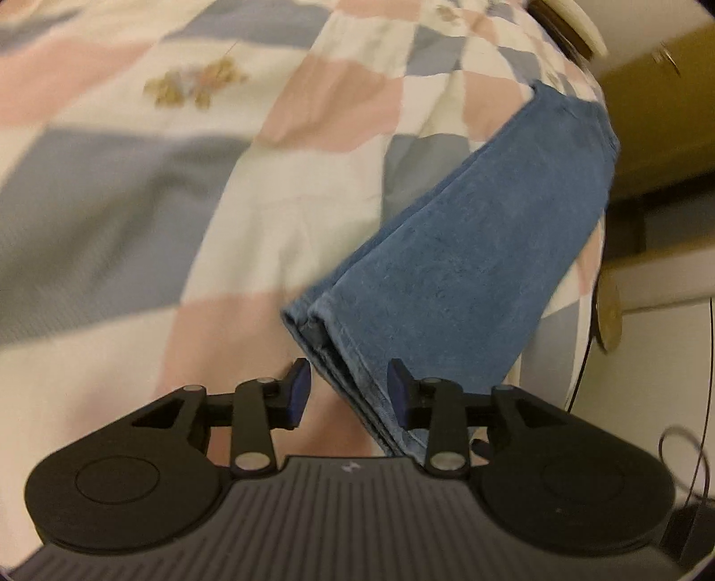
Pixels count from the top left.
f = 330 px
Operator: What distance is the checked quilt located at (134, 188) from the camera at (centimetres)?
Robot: 14.5
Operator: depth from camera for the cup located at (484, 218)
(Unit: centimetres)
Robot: cup not found
